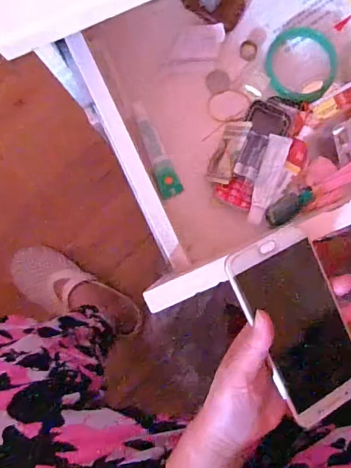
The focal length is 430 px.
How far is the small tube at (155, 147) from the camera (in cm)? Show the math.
Opposite edges: (135, 103), (174, 197)
True size ≈ 10.6 cm
Size in pixels = √((174 - 135)² + (197 - 103)²) = 102 px
Distance = focal length × true size / size in pixels = 430 × 10.6 / 102 = 44.7 cm
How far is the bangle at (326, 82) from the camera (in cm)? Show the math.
Opposite edges: (301, 26), (301, 102)
True size ≈ 8.0 cm
Size in pixels = 102 - 26 = 76 px
Distance = focal length × true size / size in pixels = 430 × 8.0 / 76 = 45.3 cm
